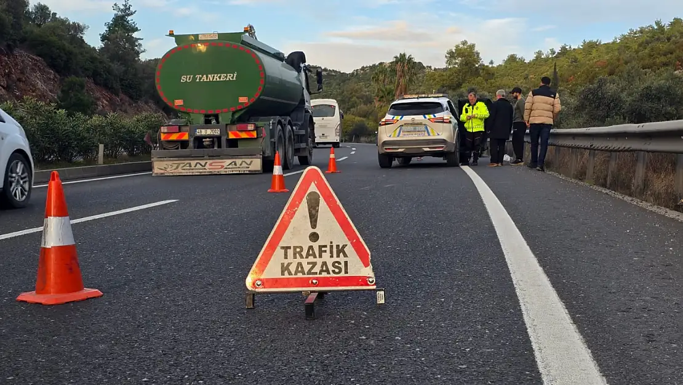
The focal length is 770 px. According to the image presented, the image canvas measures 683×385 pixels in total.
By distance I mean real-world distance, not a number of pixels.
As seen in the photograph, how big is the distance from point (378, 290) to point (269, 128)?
13081 millimetres

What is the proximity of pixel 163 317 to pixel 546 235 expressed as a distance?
148 inches

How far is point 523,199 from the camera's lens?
956 centimetres

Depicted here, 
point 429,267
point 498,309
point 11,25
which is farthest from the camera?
point 11,25

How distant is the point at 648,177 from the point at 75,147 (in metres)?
14.5

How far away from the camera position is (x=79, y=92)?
52.9 metres

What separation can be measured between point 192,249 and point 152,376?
10.2 ft

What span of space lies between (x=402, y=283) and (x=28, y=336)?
2.22 metres

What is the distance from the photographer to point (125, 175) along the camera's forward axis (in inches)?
693

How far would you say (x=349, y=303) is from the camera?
439cm

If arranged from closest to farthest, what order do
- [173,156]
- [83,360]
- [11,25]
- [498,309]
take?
[83,360] < [498,309] < [173,156] < [11,25]

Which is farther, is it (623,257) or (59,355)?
(623,257)

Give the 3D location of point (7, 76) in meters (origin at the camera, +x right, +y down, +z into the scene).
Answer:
(-20.87, -7.23, 47.91)

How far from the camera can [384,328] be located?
3.84m

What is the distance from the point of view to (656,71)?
2830 inches

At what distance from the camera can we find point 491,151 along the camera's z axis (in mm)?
18219

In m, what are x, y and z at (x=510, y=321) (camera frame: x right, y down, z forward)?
(0.87, 0.66, 3.93)

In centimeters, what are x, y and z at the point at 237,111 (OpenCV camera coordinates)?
(-234, -181, 1720)

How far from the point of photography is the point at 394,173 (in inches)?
606

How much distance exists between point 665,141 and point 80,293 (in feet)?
22.1

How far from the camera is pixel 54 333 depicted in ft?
12.7

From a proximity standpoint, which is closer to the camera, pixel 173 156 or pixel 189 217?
pixel 189 217

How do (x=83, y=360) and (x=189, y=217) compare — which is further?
(x=189, y=217)
